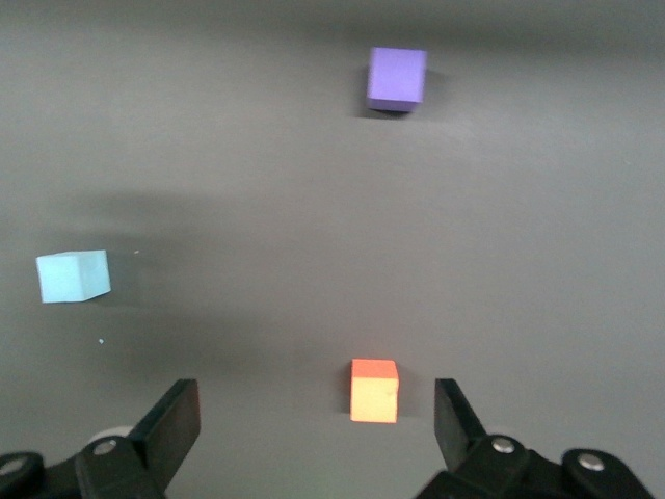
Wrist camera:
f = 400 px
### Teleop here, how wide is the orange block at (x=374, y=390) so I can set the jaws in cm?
6.3

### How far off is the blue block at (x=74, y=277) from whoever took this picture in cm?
53.2

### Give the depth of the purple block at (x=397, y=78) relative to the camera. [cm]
48.6

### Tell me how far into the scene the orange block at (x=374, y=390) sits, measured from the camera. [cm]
53.4

